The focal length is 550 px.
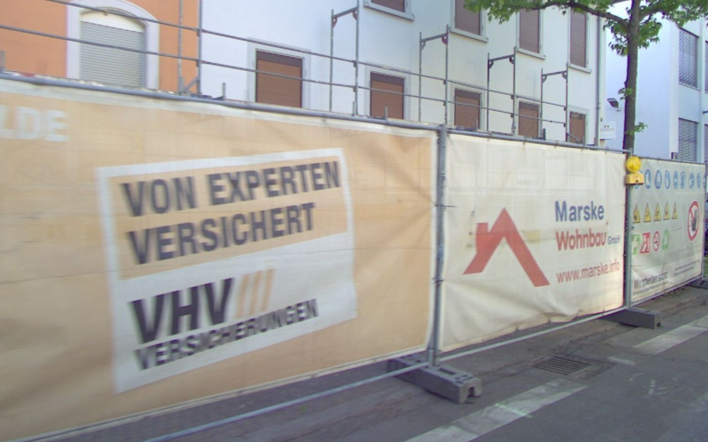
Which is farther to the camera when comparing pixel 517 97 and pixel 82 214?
pixel 517 97

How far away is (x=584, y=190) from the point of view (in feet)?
18.9

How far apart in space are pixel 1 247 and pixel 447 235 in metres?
3.11

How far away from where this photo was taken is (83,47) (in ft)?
25.8

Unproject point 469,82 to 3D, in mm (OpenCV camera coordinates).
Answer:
(2526, -2936, 11941)

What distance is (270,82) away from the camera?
9.85 metres

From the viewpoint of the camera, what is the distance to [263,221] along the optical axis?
3170mm

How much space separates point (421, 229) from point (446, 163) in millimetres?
579

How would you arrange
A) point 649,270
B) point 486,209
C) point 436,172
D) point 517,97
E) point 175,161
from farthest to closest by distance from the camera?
point 517,97 → point 649,270 → point 486,209 → point 436,172 → point 175,161

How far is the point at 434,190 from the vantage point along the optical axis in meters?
4.27

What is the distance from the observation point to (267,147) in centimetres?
325

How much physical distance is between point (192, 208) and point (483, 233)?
8.89 feet

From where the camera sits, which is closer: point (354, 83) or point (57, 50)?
point (57, 50)

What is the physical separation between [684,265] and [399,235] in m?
6.13

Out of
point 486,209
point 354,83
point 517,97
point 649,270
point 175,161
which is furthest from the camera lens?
point 517,97

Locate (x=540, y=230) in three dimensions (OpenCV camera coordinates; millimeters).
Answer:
(1757, 77, 5262)

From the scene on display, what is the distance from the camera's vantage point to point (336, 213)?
3.59m

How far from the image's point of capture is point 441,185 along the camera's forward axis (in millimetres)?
4333

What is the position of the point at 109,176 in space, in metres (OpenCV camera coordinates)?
(-1.20, -0.21, 2.62)

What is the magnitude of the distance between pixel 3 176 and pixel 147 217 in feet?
2.18

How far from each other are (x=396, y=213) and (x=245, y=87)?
6342 millimetres

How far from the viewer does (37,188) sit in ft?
7.98

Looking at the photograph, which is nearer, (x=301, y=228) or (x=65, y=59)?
(x=301, y=228)
